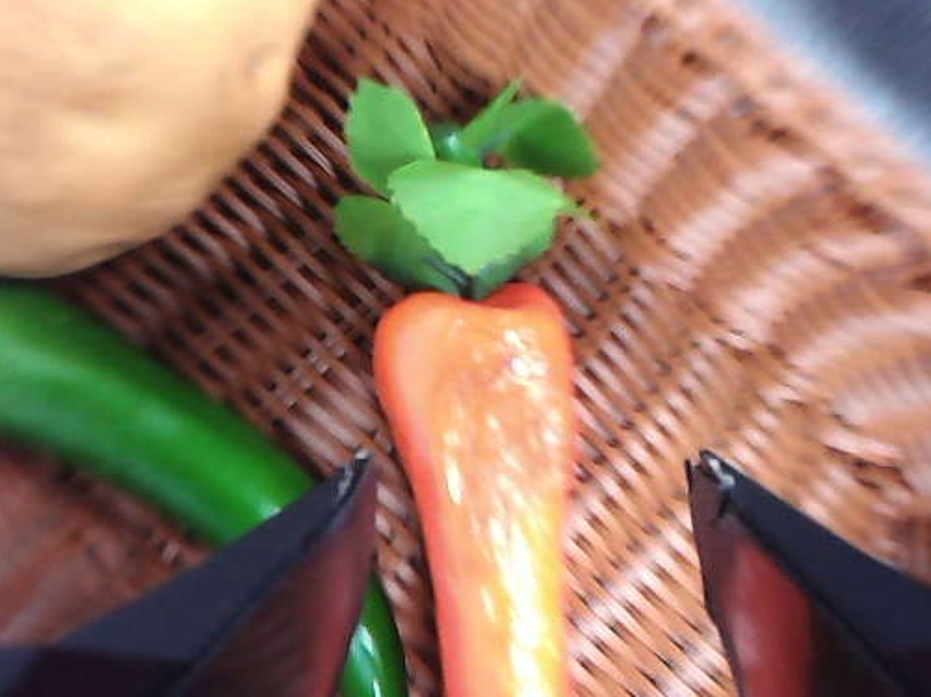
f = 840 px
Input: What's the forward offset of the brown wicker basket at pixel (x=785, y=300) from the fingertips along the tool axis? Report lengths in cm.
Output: 6.4 cm
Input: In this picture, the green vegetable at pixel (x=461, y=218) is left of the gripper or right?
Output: Left
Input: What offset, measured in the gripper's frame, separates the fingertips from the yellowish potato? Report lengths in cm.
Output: 7.2 cm to the left; 7.0 cm up; 4.2 cm forward
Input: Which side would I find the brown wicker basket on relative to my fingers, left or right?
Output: Right
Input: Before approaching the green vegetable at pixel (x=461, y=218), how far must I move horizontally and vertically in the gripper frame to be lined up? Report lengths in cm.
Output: 1.2 cm to the left; 3.7 cm up
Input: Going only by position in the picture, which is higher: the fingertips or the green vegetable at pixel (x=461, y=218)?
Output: The green vegetable at pixel (x=461, y=218)
